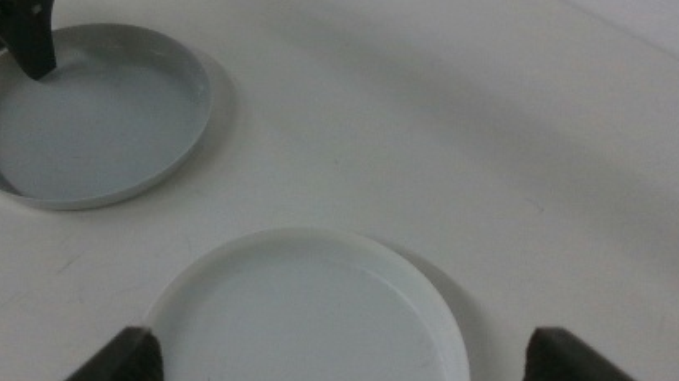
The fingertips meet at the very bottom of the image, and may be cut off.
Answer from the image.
gripper advance needed to reach the white bowl near 309,352: 27 cm
